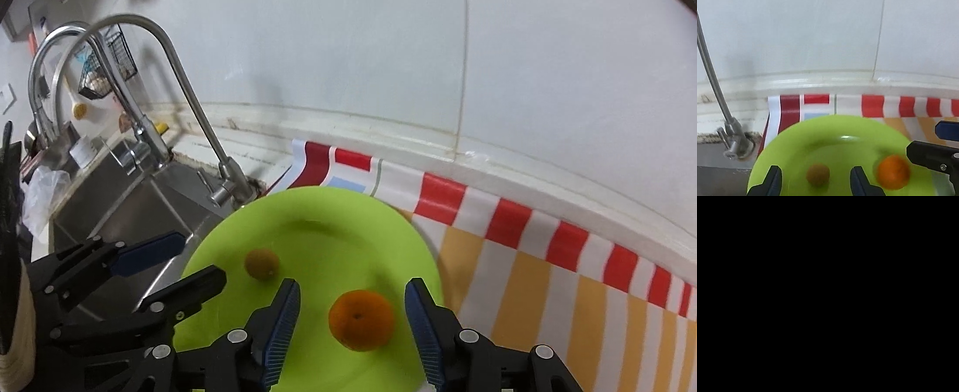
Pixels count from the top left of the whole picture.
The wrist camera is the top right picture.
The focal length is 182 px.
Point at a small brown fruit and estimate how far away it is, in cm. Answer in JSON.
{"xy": [818, 175], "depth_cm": 19.9}
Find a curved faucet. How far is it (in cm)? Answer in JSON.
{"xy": [699, 42], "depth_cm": 14.1}
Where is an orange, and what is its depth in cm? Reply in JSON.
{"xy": [893, 171], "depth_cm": 18.0}
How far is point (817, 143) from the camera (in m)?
0.243
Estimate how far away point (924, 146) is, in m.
0.116
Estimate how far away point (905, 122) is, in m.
0.283
